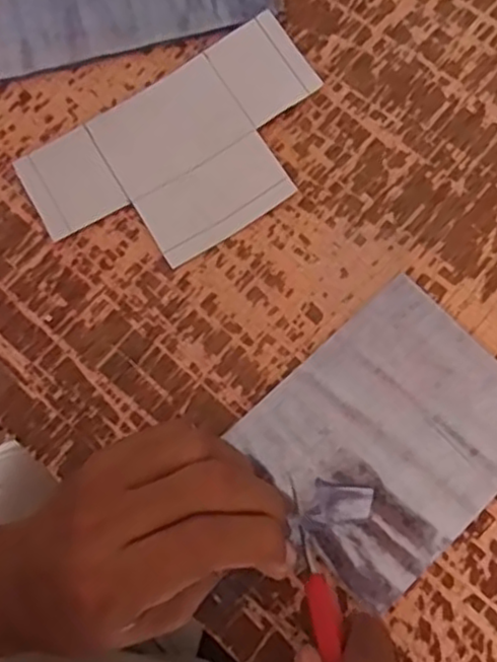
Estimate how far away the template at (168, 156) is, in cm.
37.6
